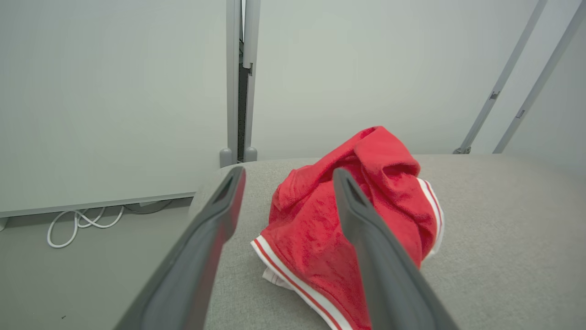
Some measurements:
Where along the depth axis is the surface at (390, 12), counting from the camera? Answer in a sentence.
From the viewpoint of this photo, the surface at (390, 12) is 0.602 m away.
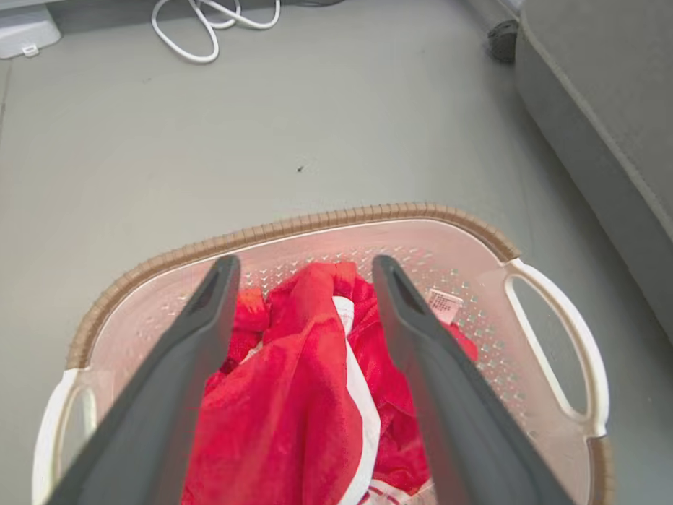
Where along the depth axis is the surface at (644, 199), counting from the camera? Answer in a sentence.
From the viewpoint of this photo, the surface at (644, 199) is 0.334 m away.
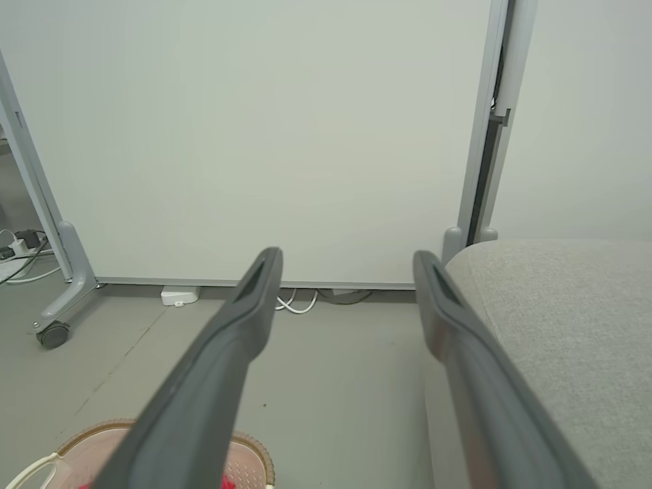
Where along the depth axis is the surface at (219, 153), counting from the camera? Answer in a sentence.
From the viewpoint of this photo, the surface at (219, 153) is 0.718 m away.
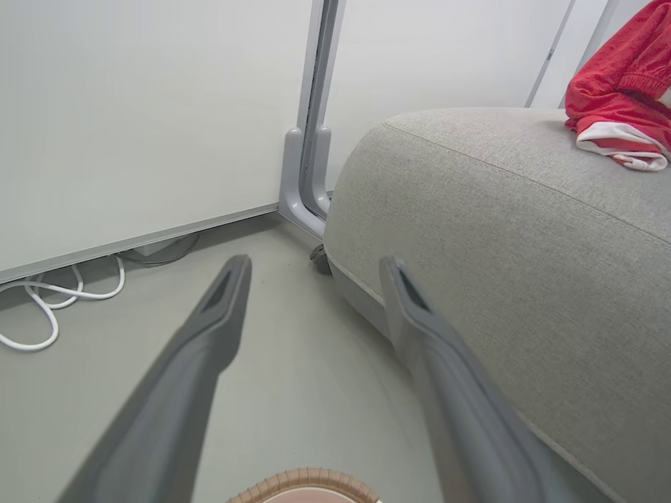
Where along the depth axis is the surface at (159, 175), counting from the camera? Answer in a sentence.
From the viewpoint of this photo, the surface at (159, 175) is 0.519 m away.
